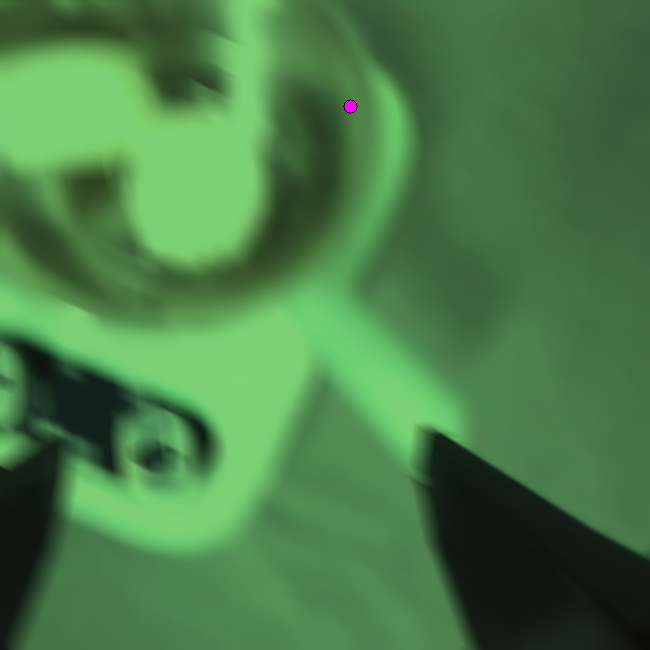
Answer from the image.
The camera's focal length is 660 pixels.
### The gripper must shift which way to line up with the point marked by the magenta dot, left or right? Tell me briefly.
I'd say right.

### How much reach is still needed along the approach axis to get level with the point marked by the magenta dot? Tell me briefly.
I'd say 14.2 cm.

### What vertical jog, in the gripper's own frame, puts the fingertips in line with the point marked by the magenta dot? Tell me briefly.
Moving 4.9 cm up aligns it.

